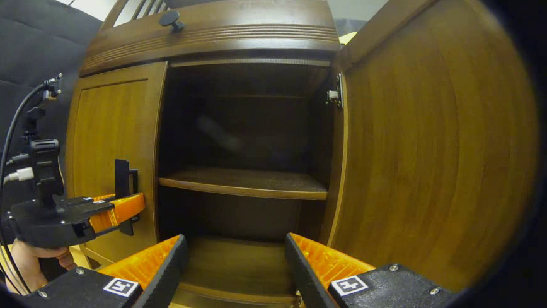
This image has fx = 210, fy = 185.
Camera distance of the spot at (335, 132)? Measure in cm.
I'd estimate 28.9 cm.
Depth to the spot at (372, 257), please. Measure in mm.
158 mm.
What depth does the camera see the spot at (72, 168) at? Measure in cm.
The spot at (72, 168) sits about 28.6 cm away.
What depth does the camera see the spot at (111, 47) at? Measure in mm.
Roughly 287 mm.
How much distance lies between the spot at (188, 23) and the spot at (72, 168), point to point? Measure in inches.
approx 17.6 in
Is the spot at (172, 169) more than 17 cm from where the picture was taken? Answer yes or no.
yes
